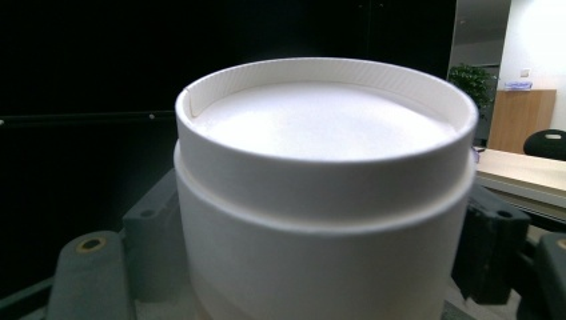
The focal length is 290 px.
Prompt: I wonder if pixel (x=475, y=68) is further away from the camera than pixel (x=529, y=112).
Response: yes

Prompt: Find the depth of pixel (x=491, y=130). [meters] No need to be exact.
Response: 4.0 metres

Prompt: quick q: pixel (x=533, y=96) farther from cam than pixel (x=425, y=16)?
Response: yes

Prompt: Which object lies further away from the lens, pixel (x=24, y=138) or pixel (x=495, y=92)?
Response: pixel (x=495, y=92)

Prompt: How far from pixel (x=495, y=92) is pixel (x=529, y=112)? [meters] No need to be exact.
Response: 0.6 metres

